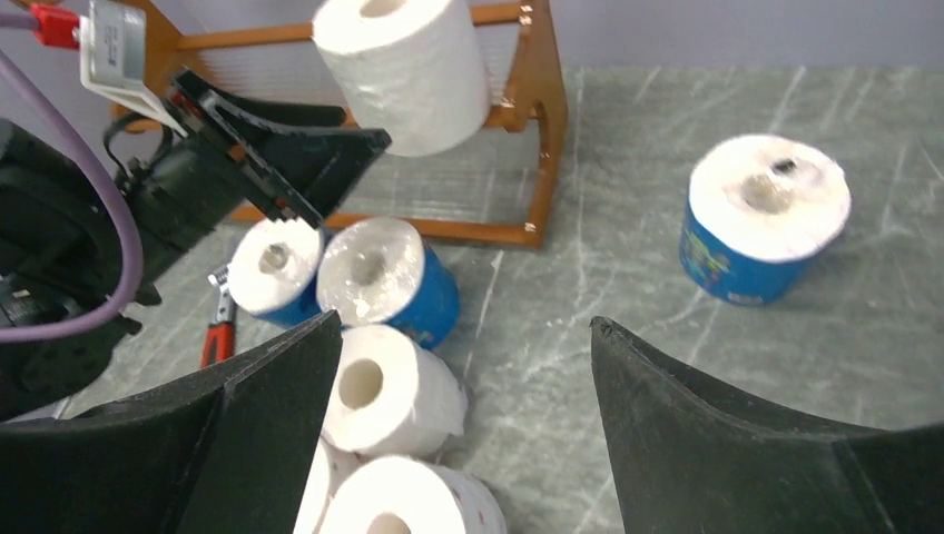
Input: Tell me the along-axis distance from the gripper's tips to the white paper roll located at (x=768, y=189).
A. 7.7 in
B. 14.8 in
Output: A. 7.7 in
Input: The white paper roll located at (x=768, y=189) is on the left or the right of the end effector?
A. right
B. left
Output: A. right
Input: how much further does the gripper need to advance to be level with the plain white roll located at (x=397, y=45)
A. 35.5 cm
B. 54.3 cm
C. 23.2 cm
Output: C. 23.2 cm
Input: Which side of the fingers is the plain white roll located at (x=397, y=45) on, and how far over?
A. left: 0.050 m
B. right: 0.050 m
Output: A. left: 0.050 m
